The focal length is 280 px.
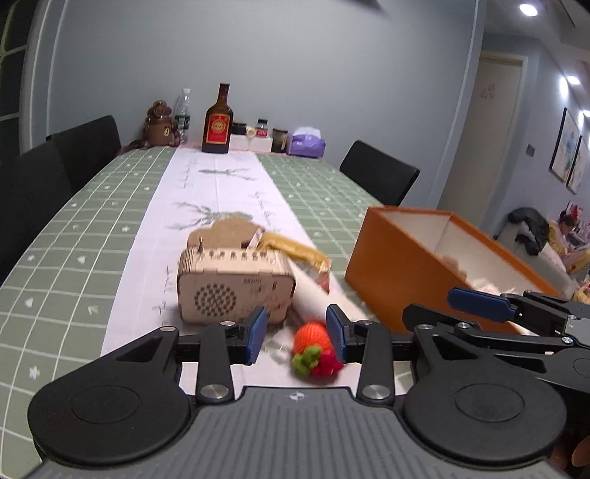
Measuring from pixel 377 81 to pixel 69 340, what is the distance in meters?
1.382

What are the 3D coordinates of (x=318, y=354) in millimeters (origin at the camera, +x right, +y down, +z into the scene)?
(19, 97, 230)

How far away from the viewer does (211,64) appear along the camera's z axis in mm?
863

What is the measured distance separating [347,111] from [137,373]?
128.2 cm

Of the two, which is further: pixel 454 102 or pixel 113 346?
pixel 454 102

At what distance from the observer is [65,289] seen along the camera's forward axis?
0.244m

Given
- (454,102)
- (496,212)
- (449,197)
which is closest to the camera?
(454,102)

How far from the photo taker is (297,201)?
25.14 inches

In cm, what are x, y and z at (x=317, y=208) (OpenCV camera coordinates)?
(4.9, -8.4, 62.7)

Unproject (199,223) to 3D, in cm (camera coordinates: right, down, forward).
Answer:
(-16.8, -3.7, 45.7)

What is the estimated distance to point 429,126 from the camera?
128.0 centimetres

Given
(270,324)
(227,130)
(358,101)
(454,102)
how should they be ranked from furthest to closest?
1. (454,102)
2. (358,101)
3. (227,130)
4. (270,324)

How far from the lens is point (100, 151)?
629mm

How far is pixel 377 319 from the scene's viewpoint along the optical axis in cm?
33.5

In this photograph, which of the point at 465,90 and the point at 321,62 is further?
the point at 465,90

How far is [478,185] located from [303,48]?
2.069 meters

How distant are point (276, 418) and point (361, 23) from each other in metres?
1.376

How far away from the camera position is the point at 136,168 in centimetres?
64.4

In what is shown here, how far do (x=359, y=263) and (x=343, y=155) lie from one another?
0.994m

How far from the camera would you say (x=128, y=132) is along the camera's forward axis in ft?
2.926

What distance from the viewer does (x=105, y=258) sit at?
316 millimetres

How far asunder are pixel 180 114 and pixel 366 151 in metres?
0.732

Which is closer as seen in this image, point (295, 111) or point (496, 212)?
point (295, 111)
